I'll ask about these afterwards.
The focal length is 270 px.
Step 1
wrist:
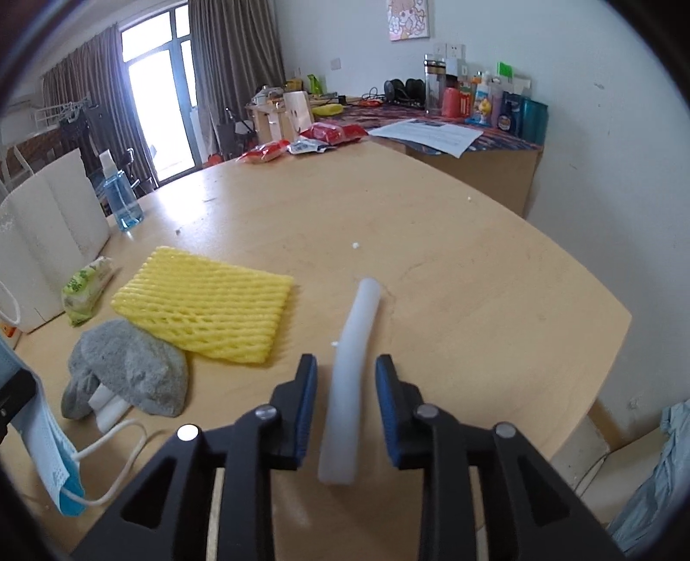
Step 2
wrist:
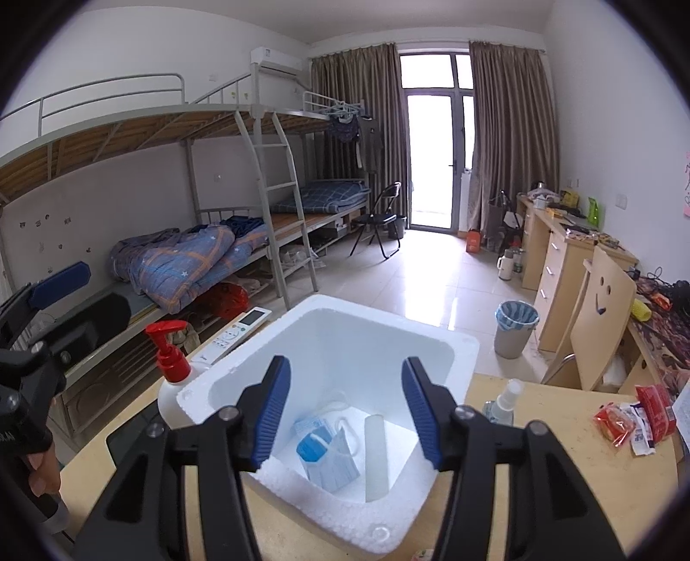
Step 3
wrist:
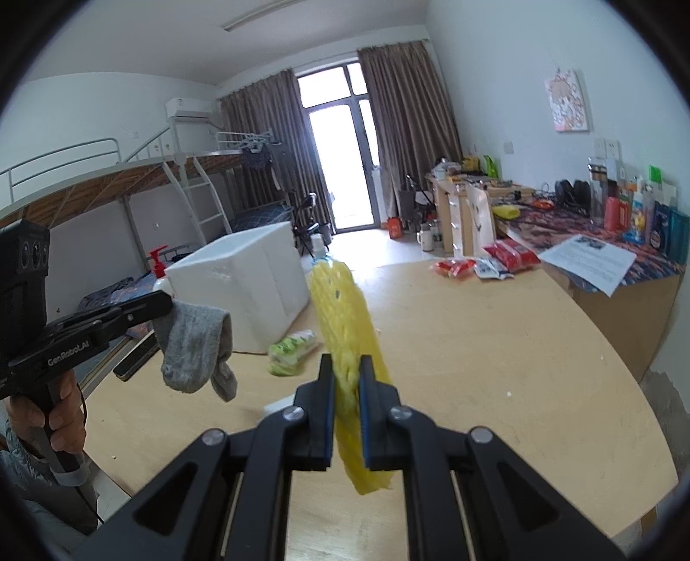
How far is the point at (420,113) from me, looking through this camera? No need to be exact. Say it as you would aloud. two hundred seventy-nine centimetres
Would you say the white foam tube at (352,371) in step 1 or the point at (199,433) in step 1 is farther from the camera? the white foam tube at (352,371) in step 1
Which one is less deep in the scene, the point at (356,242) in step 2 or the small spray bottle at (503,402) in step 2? the small spray bottle at (503,402) in step 2
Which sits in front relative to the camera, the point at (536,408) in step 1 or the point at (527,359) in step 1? the point at (536,408) in step 1
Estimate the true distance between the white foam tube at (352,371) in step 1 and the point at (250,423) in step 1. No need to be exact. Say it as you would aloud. six centimetres
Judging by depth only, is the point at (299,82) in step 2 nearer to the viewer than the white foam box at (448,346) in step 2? no
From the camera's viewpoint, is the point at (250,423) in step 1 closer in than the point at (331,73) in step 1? yes
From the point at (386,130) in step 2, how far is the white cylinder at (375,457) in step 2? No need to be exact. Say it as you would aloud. three hundred fifty-nine centimetres
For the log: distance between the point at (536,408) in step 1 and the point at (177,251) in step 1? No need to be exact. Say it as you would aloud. twenty-four centimetres
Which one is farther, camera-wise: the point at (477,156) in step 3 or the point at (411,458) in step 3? the point at (477,156) in step 3
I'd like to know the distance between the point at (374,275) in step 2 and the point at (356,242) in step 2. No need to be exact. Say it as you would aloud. sixty-five centimetres
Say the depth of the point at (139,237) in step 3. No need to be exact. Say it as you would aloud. two hundred eleven centimetres
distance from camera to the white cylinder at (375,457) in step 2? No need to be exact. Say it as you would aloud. twenty-four centimetres
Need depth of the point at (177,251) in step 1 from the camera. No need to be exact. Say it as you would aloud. sixteen centimetres
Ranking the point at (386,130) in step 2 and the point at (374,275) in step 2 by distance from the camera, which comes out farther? the point at (386,130) in step 2
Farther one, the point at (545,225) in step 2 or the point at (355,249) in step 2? the point at (355,249) in step 2
